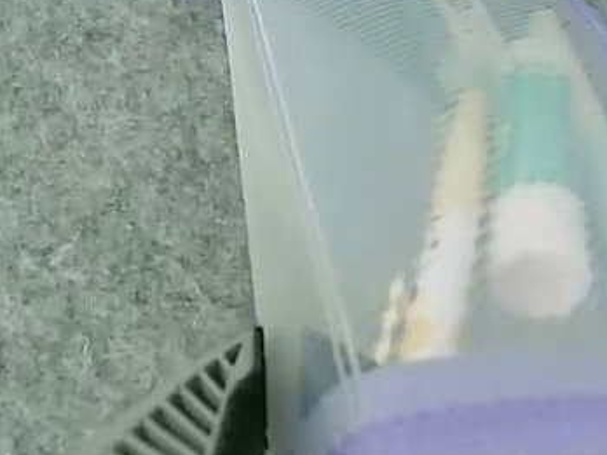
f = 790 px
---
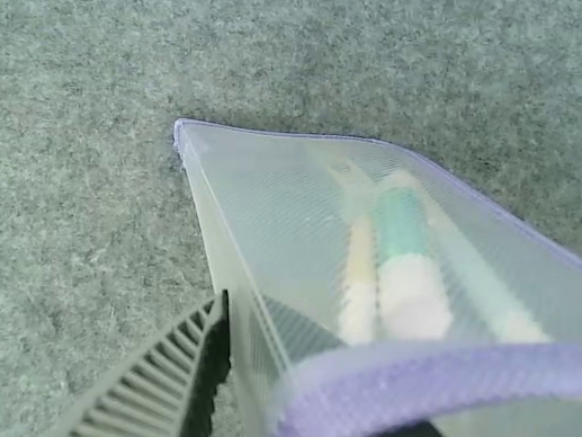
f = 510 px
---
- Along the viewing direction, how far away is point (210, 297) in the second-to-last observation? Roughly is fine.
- Point (210, 297) in the second-to-last observation sits about 0.26 metres away.
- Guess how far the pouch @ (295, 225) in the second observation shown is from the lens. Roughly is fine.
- It's about 0.22 metres away.
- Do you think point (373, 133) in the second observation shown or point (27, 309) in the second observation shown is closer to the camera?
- Pretty sure it's point (27, 309) in the second observation shown.
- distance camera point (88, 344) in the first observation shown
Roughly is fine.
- Close to 0.25 metres.
